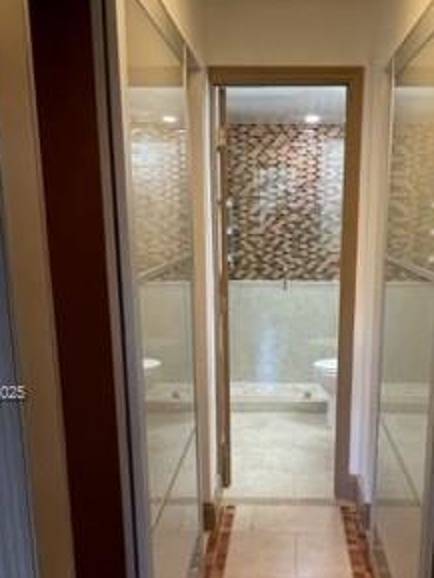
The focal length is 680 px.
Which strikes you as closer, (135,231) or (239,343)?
(135,231)

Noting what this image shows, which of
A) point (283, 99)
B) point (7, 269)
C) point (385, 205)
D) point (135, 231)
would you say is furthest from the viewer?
point (283, 99)

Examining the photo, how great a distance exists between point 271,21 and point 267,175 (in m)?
2.38

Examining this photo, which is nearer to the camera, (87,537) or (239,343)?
(87,537)

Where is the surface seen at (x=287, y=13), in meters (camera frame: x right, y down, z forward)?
(0.32, -1.19, 3.19)

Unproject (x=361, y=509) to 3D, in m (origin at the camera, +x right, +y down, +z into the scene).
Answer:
(0.71, 1.09, 3.19)

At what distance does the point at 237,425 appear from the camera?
4.93 m

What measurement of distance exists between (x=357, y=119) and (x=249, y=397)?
281 centimetres

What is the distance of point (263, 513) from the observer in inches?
131

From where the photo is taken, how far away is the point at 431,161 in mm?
1877

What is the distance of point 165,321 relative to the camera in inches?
75.8

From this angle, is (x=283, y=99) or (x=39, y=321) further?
(x=283, y=99)

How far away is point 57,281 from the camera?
1.69 meters

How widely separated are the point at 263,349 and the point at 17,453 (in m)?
4.86

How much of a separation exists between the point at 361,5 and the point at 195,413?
196 cm

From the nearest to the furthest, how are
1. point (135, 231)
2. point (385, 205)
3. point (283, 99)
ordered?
point (135, 231) → point (385, 205) → point (283, 99)

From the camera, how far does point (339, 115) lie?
5.30m

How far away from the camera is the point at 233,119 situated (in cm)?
549

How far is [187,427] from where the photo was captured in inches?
90.4

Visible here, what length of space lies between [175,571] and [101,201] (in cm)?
115

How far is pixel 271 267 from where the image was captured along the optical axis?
18.5 ft

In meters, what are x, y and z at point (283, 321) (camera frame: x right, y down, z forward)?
(0.56, 0.28, 5.68)

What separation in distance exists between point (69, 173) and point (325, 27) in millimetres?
1930
